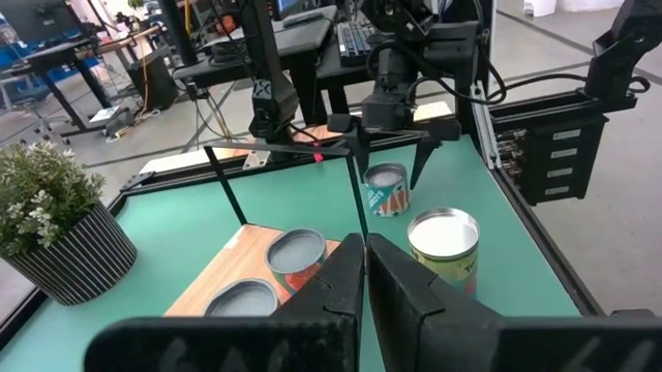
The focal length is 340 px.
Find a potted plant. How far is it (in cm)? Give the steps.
Location: (67, 247)
Endpoints: (18, 145), (89, 299)
Apparent span = sqrt((89 - 18)**2 + (299 - 145)**2) = 170 px
Real span ~ 23.6 cm
Depth = focal length * real span / apparent span = 340 * 23.6 / 170 = 47.2 cm
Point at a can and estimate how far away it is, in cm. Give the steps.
Location: (442, 231)
Endpoints: (410, 248), (477, 252)
Apparent span = sqrt((477 - 410)**2 + (252 - 248)**2) = 67 px
Real span ~ 5.9 cm
Depth = focal length * real span / apparent span = 340 * 5.9 / 67 = 29.9 cm
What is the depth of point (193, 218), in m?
0.609
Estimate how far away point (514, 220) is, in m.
0.436
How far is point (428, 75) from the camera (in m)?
0.451
